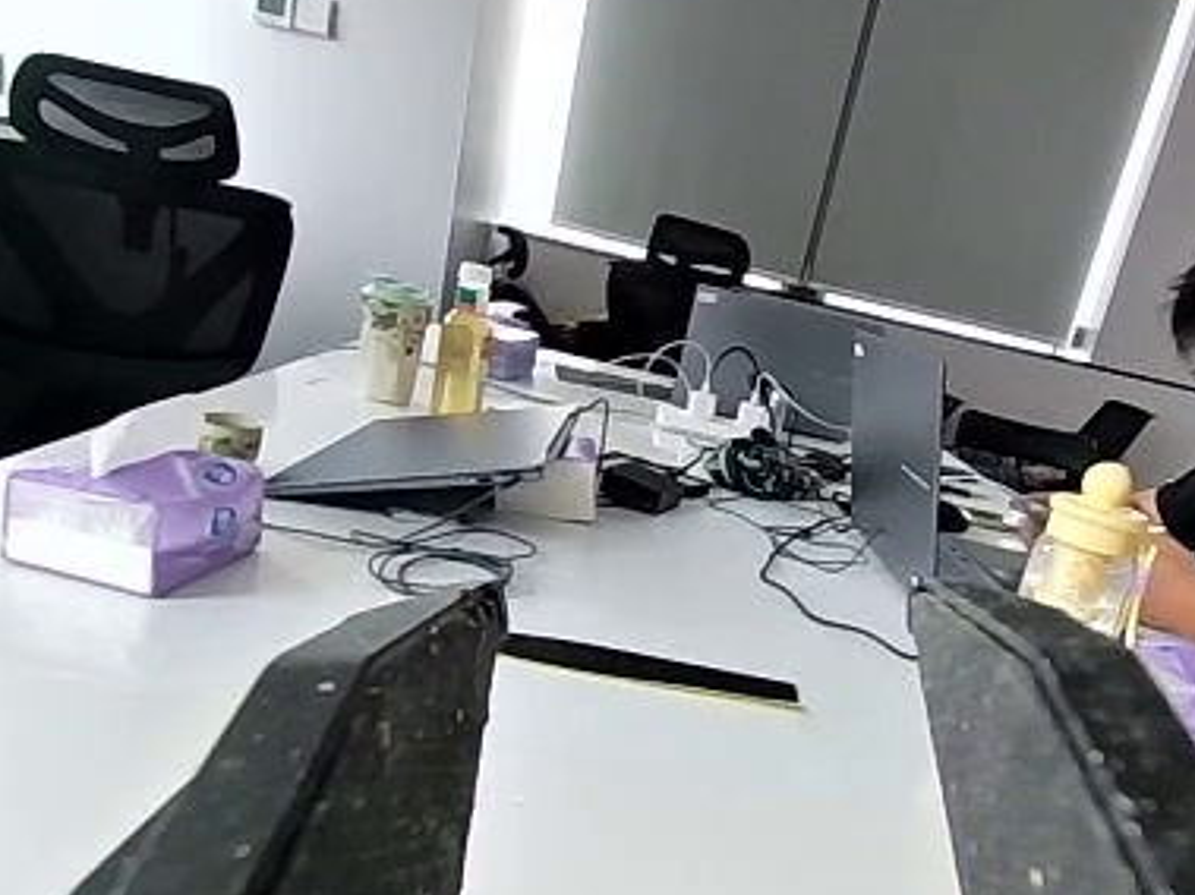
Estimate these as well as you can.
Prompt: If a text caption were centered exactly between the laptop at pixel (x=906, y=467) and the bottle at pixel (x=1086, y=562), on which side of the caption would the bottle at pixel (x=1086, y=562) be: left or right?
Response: Right

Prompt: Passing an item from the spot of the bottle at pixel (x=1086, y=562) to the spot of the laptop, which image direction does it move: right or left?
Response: Left

